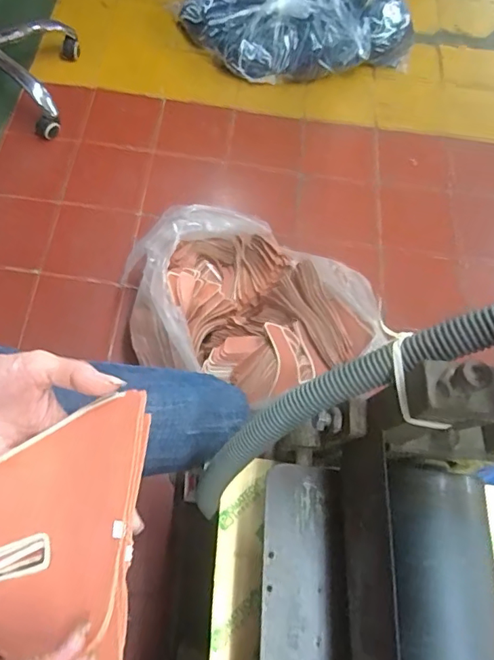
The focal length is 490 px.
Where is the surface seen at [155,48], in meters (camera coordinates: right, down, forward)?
(-0.275, -0.826, 1.356)

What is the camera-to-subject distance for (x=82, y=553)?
11.36 inches

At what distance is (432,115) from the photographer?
146.0 centimetres

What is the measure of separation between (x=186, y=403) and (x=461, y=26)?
1.47 meters

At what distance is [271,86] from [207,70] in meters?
0.19

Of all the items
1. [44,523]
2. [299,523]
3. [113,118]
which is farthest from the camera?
[113,118]

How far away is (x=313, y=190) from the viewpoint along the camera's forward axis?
124.3cm

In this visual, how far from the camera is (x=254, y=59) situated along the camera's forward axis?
50.44 inches

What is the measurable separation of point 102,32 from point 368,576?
60.01 inches

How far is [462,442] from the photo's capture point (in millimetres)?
395

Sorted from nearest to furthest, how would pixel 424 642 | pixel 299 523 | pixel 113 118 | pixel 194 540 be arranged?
1. pixel 424 642
2. pixel 299 523
3. pixel 194 540
4. pixel 113 118

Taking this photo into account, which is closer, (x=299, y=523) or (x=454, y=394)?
(x=454, y=394)

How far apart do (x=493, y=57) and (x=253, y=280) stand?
1.03 meters

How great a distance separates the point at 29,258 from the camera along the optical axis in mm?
1099

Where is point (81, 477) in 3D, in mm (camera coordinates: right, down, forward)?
(-102, 87, 294)

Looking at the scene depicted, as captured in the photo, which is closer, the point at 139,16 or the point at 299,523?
the point at 299,523

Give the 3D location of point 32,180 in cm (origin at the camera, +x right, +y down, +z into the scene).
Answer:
(-53.7, -37.4, 112.8)

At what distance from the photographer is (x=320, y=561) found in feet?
1.37

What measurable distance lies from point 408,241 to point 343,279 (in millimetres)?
477

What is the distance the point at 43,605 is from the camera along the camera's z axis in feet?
0.94

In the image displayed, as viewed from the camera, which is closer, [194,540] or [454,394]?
[454,394]

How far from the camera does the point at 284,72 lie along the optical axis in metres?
1.30

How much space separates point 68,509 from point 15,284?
0.92 meters
